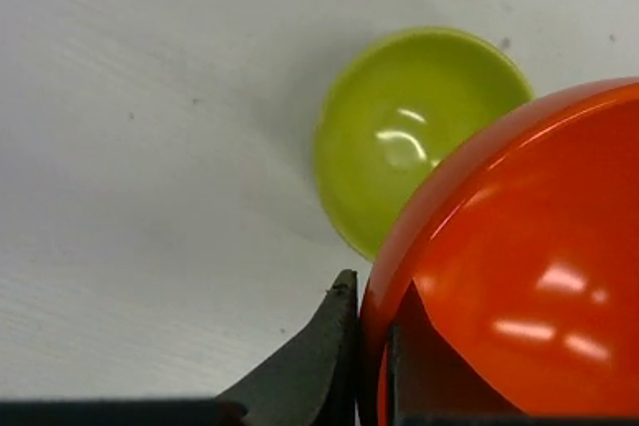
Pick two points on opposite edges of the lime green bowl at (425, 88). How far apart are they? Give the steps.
Actual span ≈ 10.1 cm
Edge pixels: (322, 201), (481, 40)
Apparent span = √((481 − 322)² + (201 − 40)²) = 226 px
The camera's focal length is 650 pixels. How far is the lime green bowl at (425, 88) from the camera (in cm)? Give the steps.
Depth = focal length × actual span / apparent span = 650 × 10.1 / 226 = 29.0 cm
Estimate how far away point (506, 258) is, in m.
0.18
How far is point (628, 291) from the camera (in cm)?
17.5
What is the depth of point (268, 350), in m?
0.10
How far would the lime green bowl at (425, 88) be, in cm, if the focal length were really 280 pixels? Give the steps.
Depth = focal length × actual span / apparent span = 280 × 10.1 / 226 = 12.5 cm
